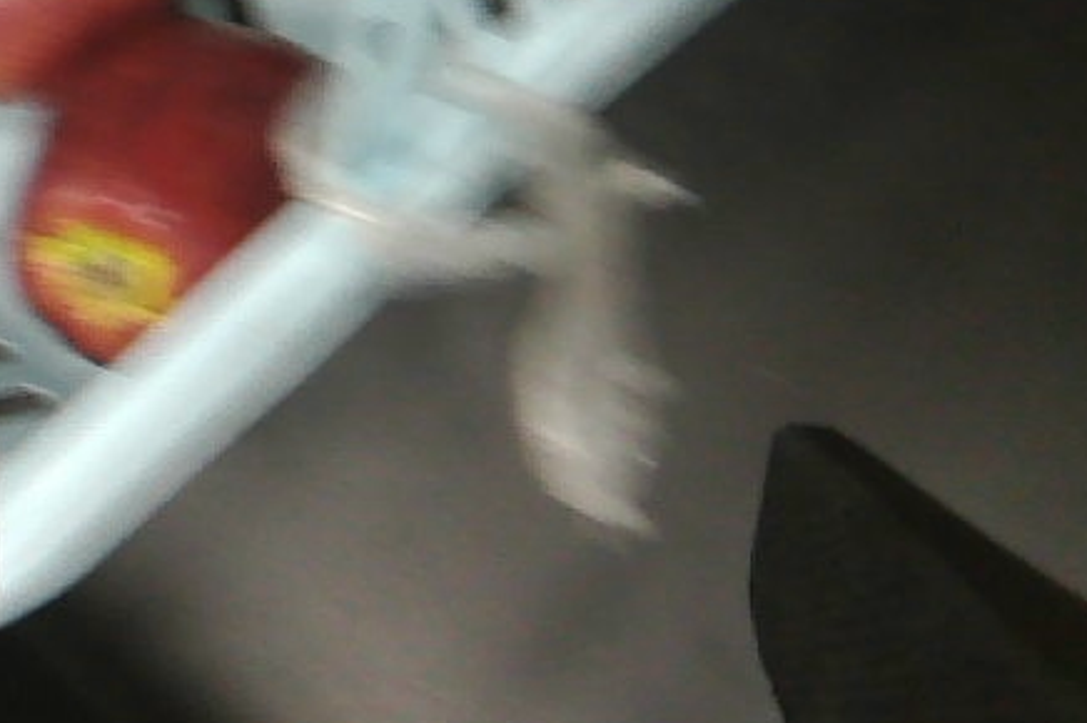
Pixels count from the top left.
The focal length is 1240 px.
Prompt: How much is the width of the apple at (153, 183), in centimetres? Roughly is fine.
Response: 8 cm

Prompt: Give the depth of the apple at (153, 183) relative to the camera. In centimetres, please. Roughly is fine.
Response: 26 cm

